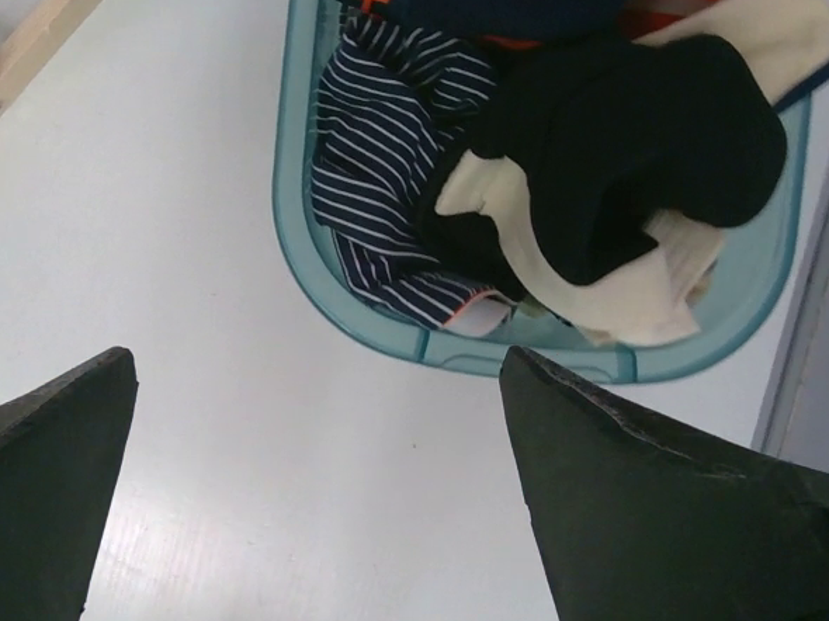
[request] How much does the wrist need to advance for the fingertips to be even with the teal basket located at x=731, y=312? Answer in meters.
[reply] Roughly 0.089 meters.
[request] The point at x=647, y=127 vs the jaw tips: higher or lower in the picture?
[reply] In the picture, the point at x=647, y=127 appears higher than the jaw tips.
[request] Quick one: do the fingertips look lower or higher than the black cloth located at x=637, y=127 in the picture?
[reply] In the picture, the fingertips appear lower than the black cloth located at x=637, y=127.
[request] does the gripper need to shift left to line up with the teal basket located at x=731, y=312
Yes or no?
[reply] no
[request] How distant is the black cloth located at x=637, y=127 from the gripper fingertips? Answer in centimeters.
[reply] The black cloth located at x=637, y=127 is 17.5 centimeters away.
